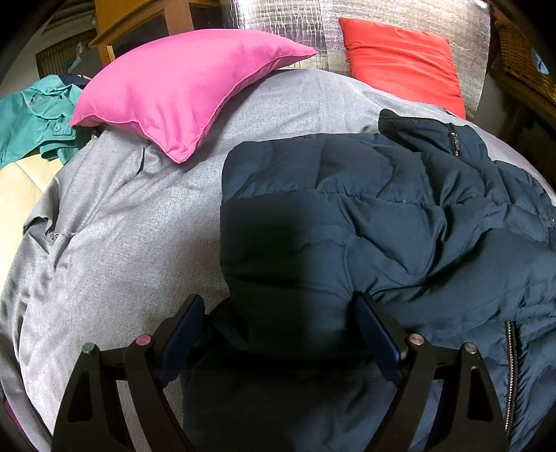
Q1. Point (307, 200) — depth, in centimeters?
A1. ~12 centimeters

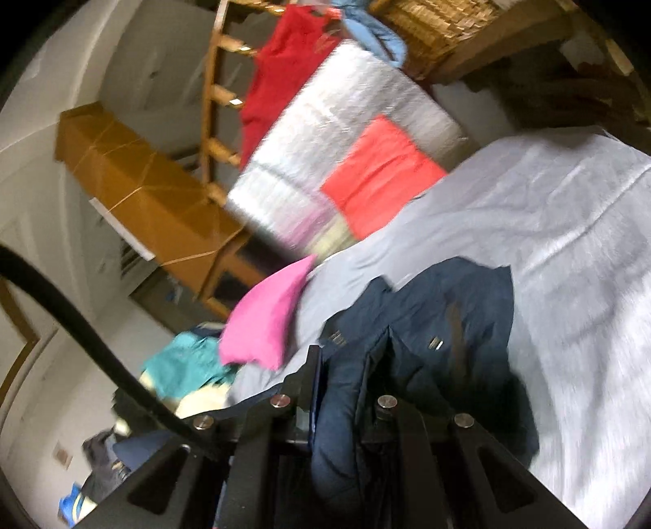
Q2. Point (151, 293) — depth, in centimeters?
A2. ~386 centimeters

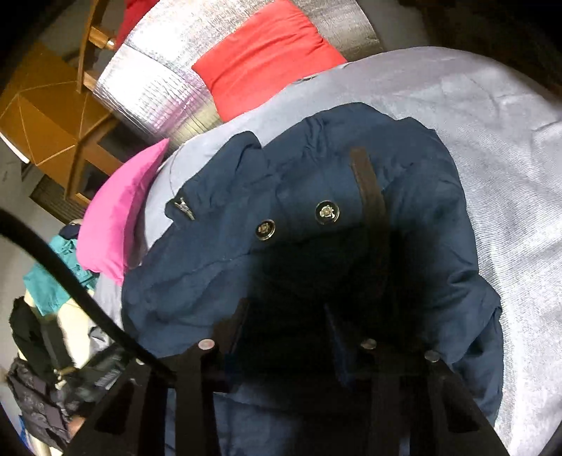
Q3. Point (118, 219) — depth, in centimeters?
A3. ~40 centimeters

